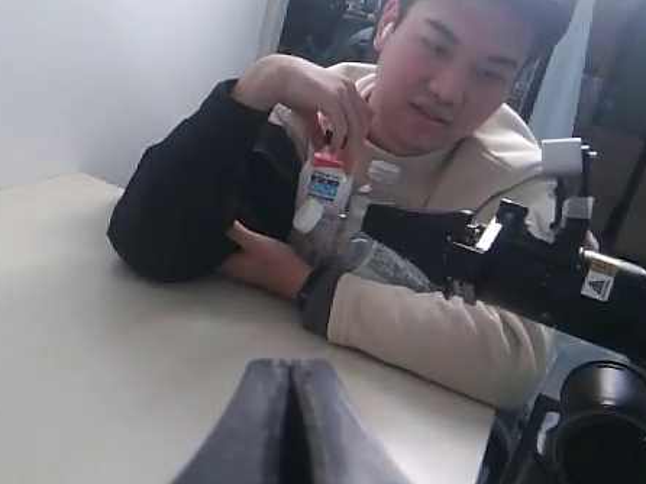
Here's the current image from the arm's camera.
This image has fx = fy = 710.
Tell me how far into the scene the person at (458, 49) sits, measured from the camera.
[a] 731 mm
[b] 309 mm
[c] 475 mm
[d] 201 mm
[a] 731 mm
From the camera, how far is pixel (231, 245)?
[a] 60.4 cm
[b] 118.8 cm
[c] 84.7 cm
[c] 84.7 cm
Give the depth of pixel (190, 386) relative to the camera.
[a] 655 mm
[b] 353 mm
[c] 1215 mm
[a] 655 mm
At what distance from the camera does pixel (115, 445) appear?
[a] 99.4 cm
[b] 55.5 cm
[b] 55.5 cm
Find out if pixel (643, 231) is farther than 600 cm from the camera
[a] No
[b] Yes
[a] No
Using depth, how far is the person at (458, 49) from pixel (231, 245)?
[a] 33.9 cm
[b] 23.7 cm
[a] 33.9 cm
